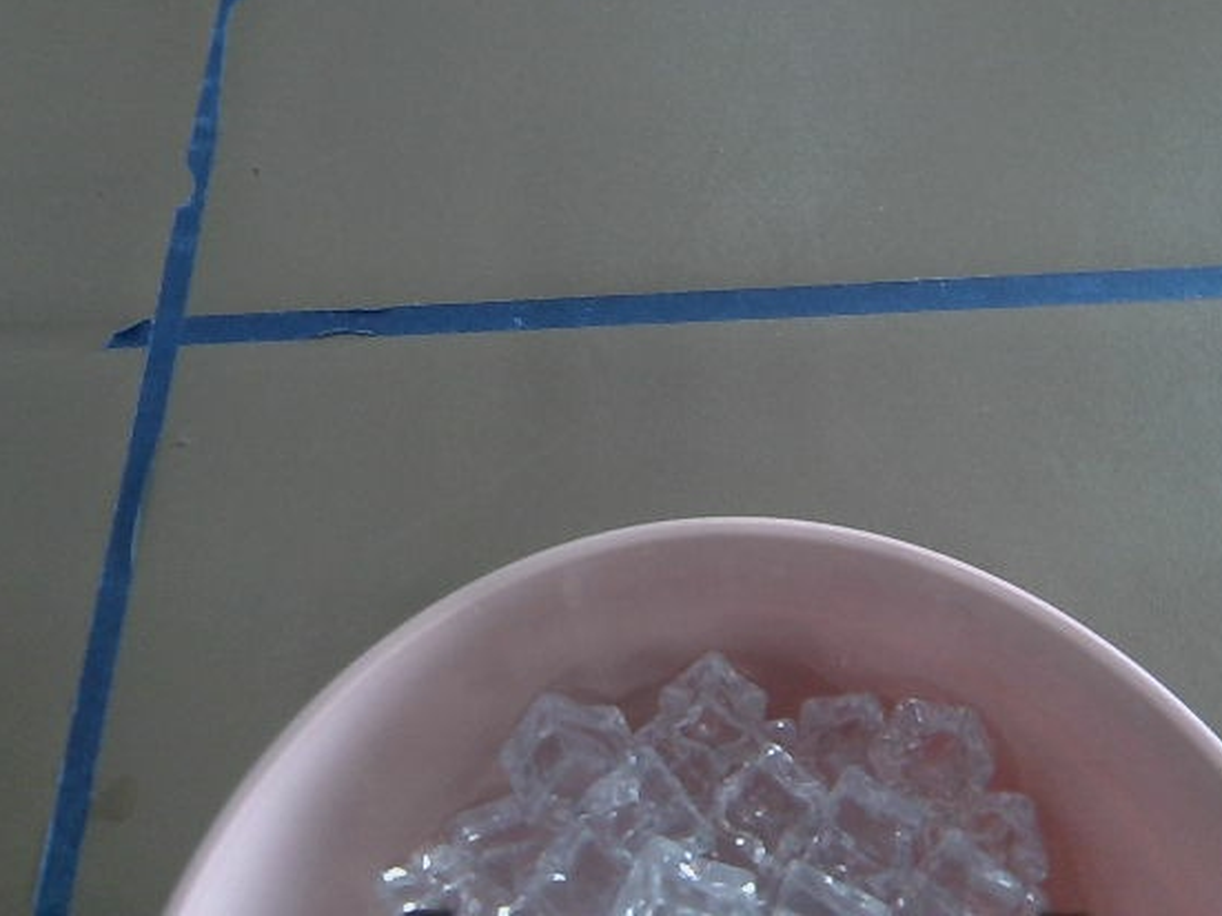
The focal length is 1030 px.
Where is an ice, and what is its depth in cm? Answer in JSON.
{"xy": [668, 881], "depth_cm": 21.2}
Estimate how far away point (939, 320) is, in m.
0.30
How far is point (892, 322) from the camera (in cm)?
30.5
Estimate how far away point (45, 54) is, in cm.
37.4
